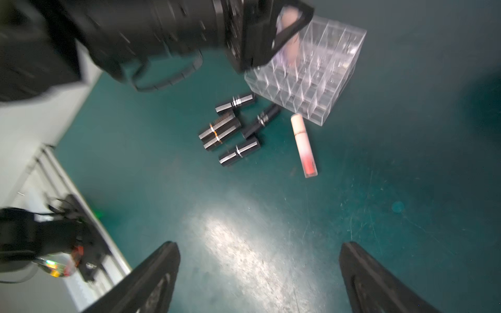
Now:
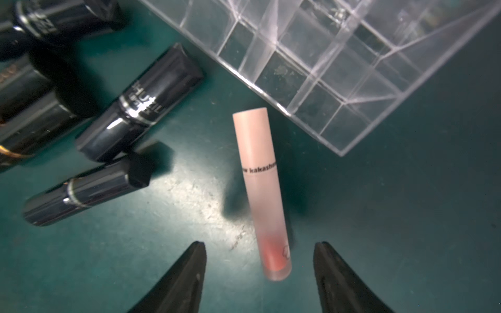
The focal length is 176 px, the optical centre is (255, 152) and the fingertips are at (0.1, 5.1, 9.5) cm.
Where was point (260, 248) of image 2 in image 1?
[302, 159]
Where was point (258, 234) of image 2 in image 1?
[302, 156]
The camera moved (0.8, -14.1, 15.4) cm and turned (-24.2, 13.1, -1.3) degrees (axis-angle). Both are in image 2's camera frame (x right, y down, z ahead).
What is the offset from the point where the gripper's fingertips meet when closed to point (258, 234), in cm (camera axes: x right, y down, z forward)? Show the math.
Match in image 1: (302, 156)
Lens distortion: small
With the camera's turn undone = (302, 156) rotated by (24.2, -13.1, 1.3) degrees = (263, 79)
Disparity in y = 79 - 234 = -155 px
Pixels from centre = 79 - 152 = -73 px
Depth = (focal length * move down - pixels from centre * move ahead) / disparity = (176 * (-14.1) - (-73) * 15.4) / (-155) = (-2481.6 - (-1124.2)) / (-155) = -1357.4 / (-155) = 8.8 cm
Right of the camera ~ 0.2 cm
Down from the camera ~ 3.8 cm
From the fingertips = (right, down, depth) - fingertips = (0.2, 3.8, 8.8) - (0.1, 5.1, 9.5) = (0.1, -1.3, -0.7) cm
Between the fingers? maybe
